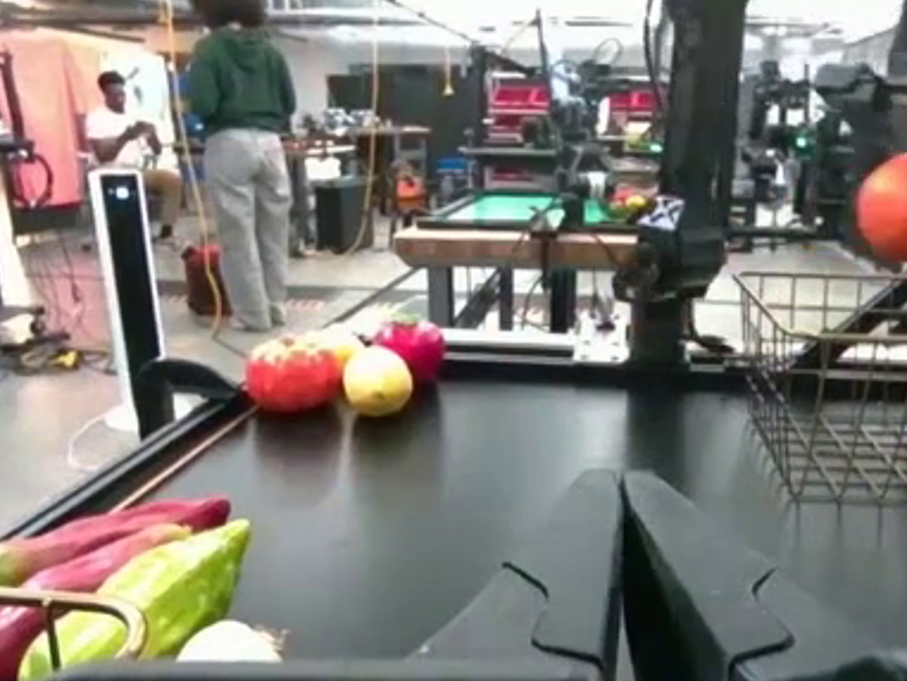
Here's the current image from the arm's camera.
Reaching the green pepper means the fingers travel 0.183 metres to the left, 0.151 metres down and 0.199 metres forward.
